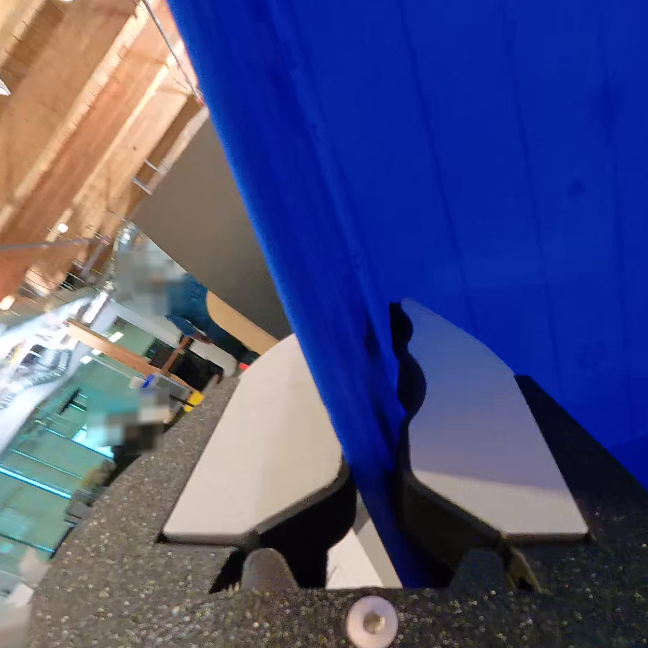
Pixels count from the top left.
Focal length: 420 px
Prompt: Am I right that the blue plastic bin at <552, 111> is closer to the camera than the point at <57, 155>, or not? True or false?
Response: True

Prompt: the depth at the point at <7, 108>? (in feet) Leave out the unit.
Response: 13.3

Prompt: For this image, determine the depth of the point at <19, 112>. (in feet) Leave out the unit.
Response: 13.4

